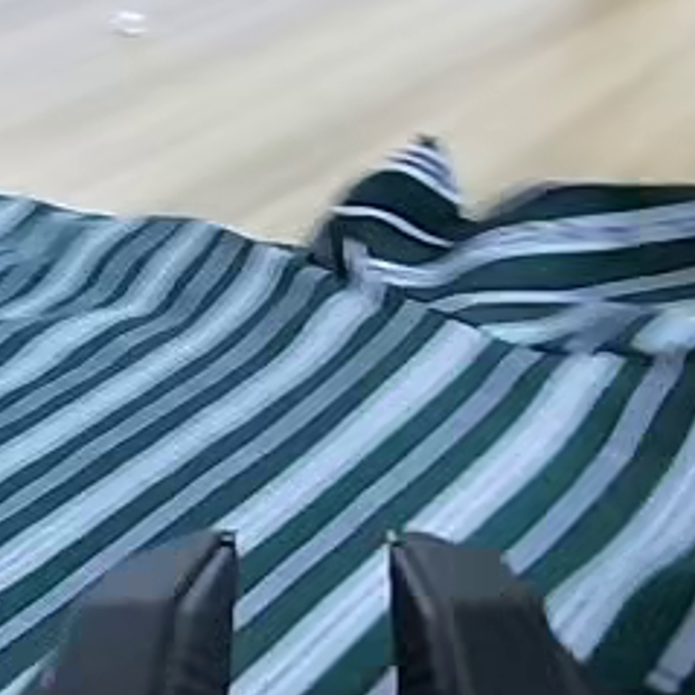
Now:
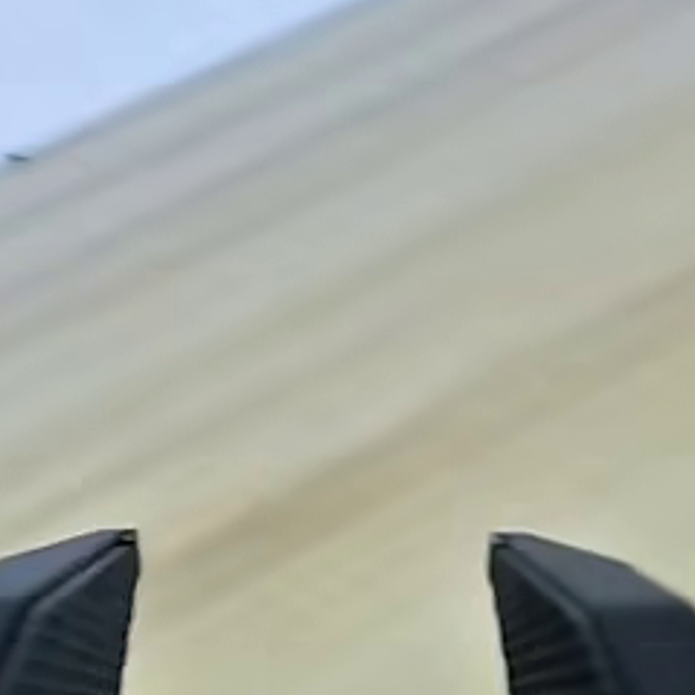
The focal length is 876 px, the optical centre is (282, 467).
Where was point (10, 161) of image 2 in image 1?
out of view
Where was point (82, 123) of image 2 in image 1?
out of view
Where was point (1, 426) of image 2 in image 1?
out of view
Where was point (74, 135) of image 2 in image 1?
out of view
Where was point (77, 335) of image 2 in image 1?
out of view
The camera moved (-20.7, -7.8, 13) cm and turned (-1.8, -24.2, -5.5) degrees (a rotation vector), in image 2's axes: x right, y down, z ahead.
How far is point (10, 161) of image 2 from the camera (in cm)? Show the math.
Match in image 1: out of view, so can't triangulate
Depth ≈ 60.1 cm
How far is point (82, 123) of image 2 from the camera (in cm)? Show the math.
Match in image 1: out of view, so can't triangulate
Depth ≈ 59.7 cm
